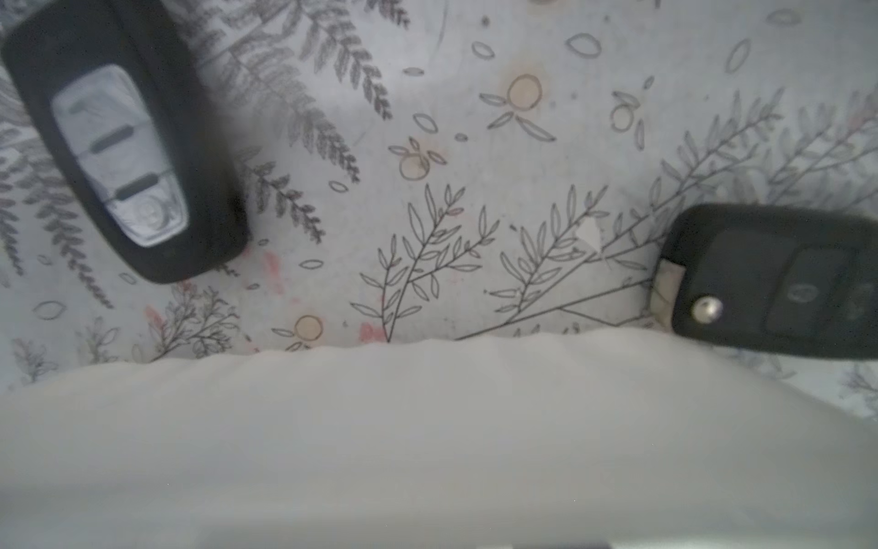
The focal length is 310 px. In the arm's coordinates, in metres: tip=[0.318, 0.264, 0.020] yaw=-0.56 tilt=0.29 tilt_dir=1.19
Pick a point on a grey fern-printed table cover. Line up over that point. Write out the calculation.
Grey fern-printed table cover: at (477, 153)
Going straight down, the gripper lands at: (437, 434)
Error right in the picture ≈ 0.010 m
Error up in the picture ≈ 0.083 m
Picture right, in the arm's axes = (cos(yaw), sin(yaw)) = (cos(-0.56), sin(-0.56)) = (0.847, -0.531)
Picture up, in the arm's axes = (-sin(yaw), cos(yaw)) = (0.531, 0.847)
Move = error right × picture right + error up × picture up = 0.010 × (0.847, -0.531) + 0.083 × (0.531, 0.847) = (0.053, 0.065) m
Target = tip + move = (0.318, 0.264) + (0.053, 0.065) = (0.371, 0.329) m
Distance to move = √(0.053² + 0.065²) = 0.084 m
Lined up before moving (within 0.02 m)? 0.084 ≥ 0.02, so no
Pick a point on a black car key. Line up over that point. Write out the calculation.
Black car key: at (766, 281)
Going straight down, the gripper lands at: (437, 434)
Error right in the picture ≈ 0.078 m
Error up in the picture ≈ 0.054 m
Picture right, in the arm's axes = (cos(yaw), sin(yaw)) = (cos(-0.56), sin(-0.56)) = (0.847, -0.531)
Picture up, in the arm's axes = (-sin(yaw), cos(yaw)) = (0.531, 0.847)
Move = error right × picture right + error up × picture up = 0.078 × (0.847, -0.531) + 0.054 × (0.531, 0.847) = (0.095, 0.004) m
Target = tip + move = (0.318, 0.264) + (0.095, 0.004) = (0.413, 0.268) m
Distance to move = √(0.095² + 0.004²) = 0.095 m
Lined up before moving (within 0.02 m)? 0.095 ≥ 0.02, so no
